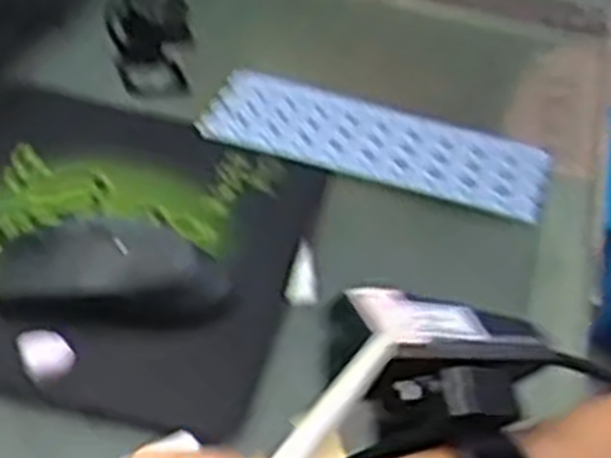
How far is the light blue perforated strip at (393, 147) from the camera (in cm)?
66.8
